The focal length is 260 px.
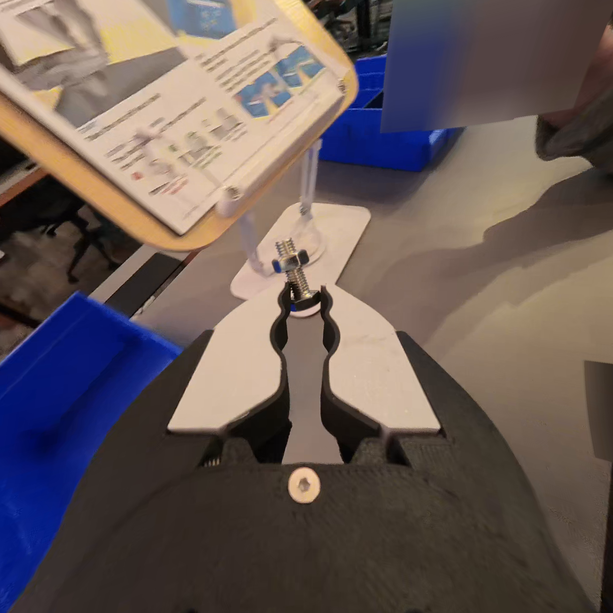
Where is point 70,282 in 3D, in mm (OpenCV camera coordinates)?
(-1959, -198, 2137)

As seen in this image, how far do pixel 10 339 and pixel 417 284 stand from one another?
2885 millimetres

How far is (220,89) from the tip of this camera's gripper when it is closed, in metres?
0.246

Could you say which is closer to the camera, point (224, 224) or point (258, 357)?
point (258, 357)

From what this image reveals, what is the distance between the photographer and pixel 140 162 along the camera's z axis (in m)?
0.216

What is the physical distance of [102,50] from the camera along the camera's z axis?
8.46 inches

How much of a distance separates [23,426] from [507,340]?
0.592 m

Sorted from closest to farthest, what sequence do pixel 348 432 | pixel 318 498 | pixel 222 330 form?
pixel 318 498, pixel 348 432, pixel 222 330

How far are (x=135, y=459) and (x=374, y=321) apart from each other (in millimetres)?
81

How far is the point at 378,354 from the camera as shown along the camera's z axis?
0.275 feet

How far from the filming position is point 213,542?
42 millimetres

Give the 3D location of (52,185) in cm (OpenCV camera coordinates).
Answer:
(-122.8, -58.7, 124.5)

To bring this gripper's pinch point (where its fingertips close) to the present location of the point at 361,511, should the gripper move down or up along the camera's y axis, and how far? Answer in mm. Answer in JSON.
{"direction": "down", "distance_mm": 47}

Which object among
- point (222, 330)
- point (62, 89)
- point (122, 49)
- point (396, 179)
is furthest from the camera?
point (396, 179)

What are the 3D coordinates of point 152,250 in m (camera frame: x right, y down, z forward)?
(-0.332, -0.121, 0.555)

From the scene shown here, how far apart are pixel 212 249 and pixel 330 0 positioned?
3080 millimetres

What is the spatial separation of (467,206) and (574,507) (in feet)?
1.153

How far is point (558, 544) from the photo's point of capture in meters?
0.181

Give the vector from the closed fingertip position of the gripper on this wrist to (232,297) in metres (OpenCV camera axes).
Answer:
(-0.118, -0.004, 0.265)

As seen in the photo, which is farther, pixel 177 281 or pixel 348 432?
pixel 177 281

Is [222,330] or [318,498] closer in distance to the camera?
[318,498]

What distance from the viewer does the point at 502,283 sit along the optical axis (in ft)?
0.978

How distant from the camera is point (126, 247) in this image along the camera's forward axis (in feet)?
7.132

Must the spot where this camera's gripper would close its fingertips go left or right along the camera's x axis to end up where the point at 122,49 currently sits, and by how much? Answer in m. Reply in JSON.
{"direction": "left", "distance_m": 0.158}

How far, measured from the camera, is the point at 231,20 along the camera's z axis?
26.7 centimetres

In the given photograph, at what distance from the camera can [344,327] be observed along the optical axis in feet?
0.313

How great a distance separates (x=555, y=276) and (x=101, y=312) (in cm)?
57.9
